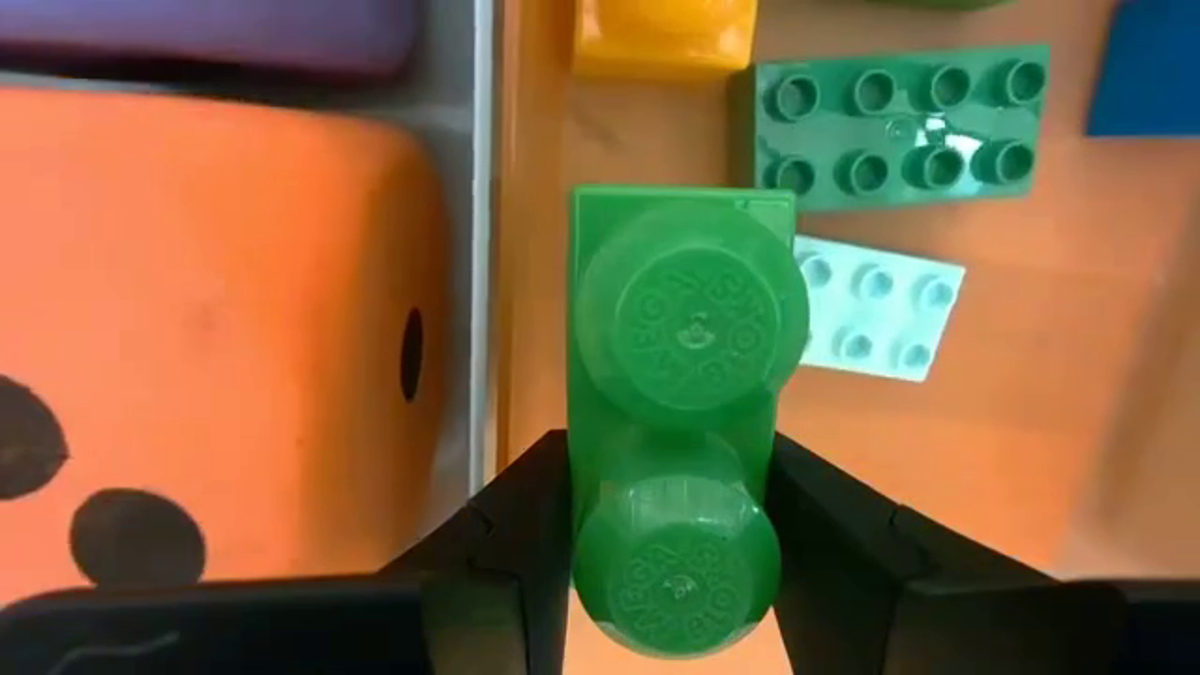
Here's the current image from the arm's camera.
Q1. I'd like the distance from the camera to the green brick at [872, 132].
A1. About 5.2 in.

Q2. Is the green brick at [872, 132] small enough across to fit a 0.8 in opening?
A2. No

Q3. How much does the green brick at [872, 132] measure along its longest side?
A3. Roughly 2.7 in.

